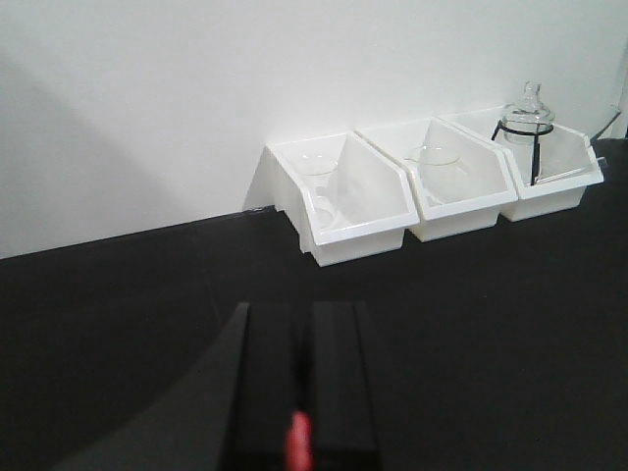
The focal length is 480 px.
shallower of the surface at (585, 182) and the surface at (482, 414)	the surface at (482, 414)
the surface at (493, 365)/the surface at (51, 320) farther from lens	the surface at (51, 320)
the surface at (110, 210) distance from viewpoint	757 mm
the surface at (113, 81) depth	677 mm
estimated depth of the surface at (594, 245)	699 mm
